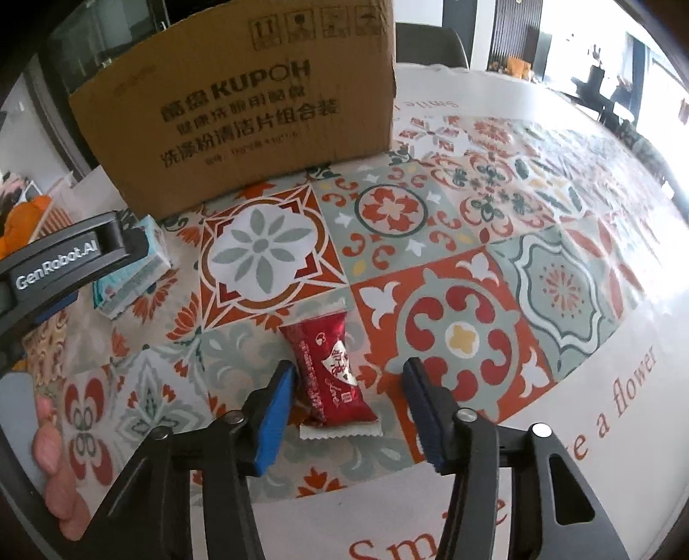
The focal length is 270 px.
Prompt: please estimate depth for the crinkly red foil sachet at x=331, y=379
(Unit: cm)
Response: About 10.8cm

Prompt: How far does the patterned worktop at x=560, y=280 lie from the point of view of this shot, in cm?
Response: About 14.3cm

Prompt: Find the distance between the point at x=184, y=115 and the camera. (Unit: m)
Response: About 0.120m

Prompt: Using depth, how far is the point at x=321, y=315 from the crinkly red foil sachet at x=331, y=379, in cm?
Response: About 3.8cm

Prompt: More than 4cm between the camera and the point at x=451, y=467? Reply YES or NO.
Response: YES

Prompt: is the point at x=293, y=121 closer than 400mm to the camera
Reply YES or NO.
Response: YES

